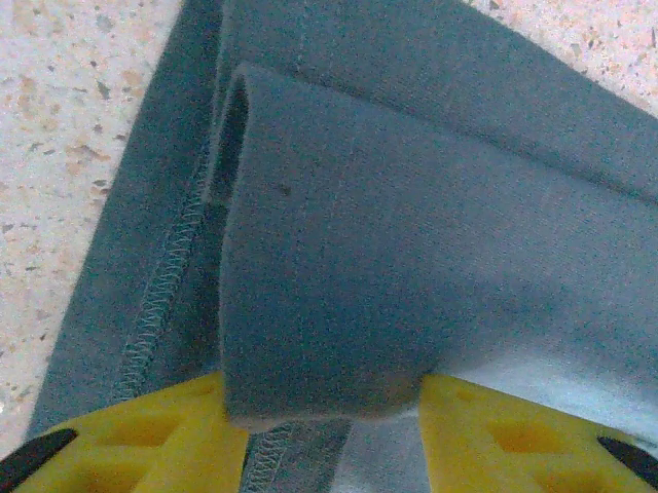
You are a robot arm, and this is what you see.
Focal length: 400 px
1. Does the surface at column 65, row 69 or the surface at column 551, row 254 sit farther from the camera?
surface at column 551, row 254
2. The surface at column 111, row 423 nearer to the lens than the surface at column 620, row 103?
yes
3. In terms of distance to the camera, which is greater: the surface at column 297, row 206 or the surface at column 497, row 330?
surface at column 497, row 330
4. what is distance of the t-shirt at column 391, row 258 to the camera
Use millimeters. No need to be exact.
82
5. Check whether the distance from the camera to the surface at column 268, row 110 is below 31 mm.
no
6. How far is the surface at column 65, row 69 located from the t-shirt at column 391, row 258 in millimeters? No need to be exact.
76
